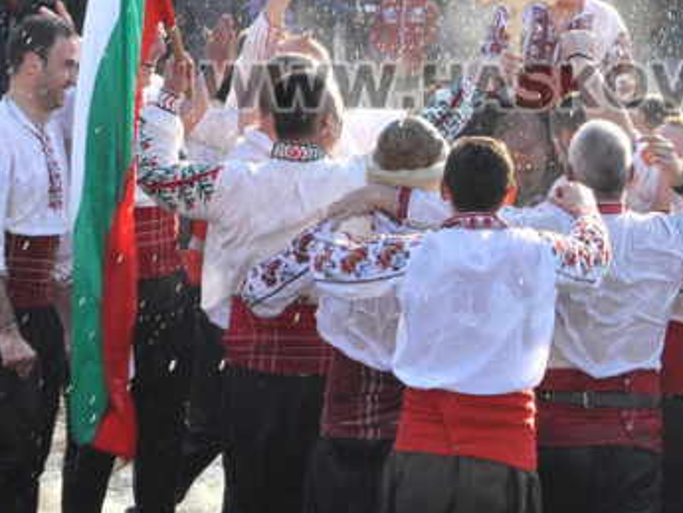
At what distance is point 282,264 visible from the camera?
5.43 meters

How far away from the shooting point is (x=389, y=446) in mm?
5717

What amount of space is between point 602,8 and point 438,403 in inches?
105

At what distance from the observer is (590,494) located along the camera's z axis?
547cm

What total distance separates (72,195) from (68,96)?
16.6 inches

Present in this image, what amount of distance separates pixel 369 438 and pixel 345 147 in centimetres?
178

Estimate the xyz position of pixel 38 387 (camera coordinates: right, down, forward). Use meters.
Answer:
(-1.04, 0.45, 6.46)

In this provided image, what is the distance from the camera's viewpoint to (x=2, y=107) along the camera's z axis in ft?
21.1

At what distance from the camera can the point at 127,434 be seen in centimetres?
617

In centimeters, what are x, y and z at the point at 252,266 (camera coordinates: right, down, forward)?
(-29, 3, 617)

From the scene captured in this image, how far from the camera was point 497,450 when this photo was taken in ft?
16.6

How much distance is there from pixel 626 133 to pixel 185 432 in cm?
234

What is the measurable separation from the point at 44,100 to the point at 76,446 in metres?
1.35

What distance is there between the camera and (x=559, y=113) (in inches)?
281

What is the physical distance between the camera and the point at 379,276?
207 inches

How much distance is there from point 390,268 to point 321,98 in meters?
0.93

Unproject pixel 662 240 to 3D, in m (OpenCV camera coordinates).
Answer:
(0.97, -0.05, 5.46)

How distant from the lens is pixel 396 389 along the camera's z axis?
18.6 ft
